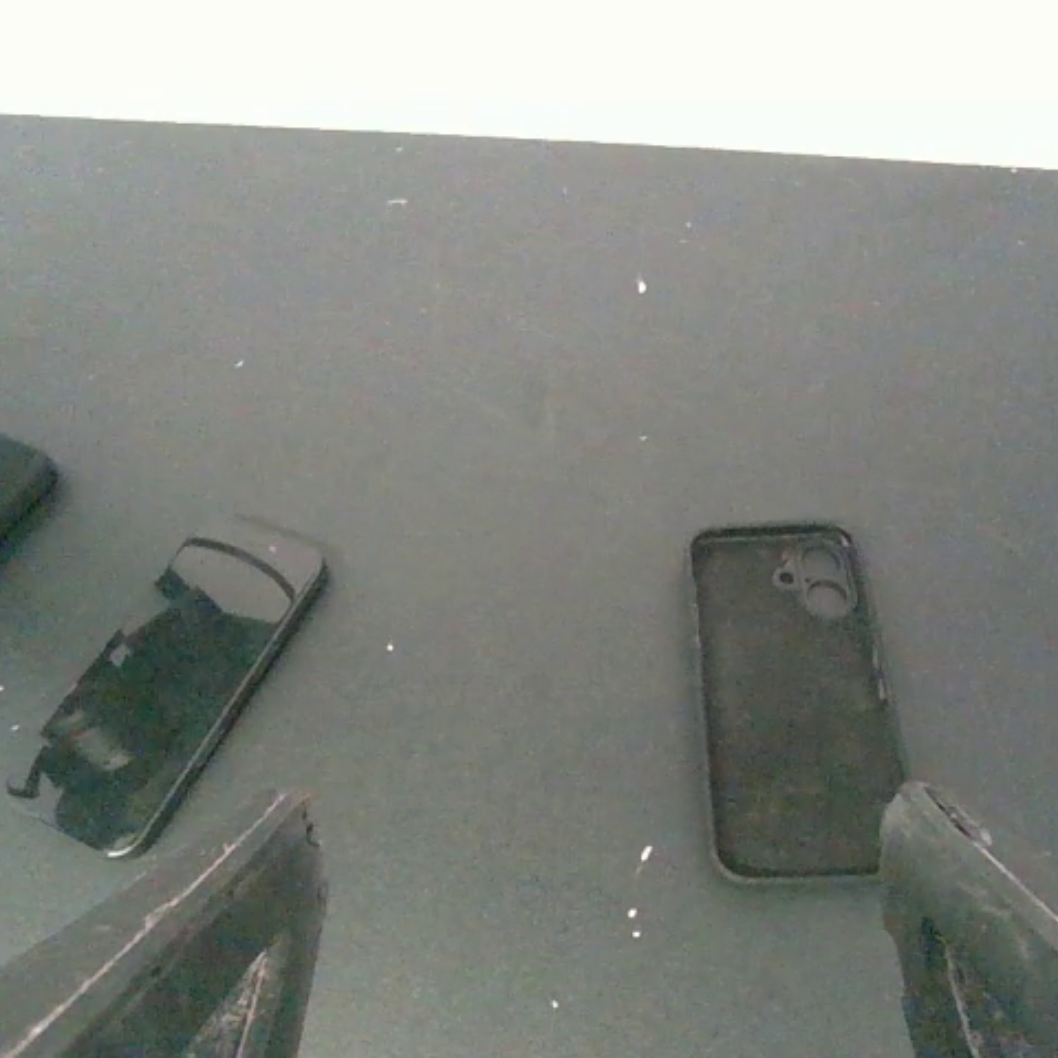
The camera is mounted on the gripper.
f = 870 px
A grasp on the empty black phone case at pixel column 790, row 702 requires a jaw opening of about seven centimetres.
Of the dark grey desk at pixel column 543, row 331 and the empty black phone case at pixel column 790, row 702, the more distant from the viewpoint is the dark grey desk.
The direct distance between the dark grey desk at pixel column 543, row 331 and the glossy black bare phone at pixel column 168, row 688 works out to twenty-six centimetres.
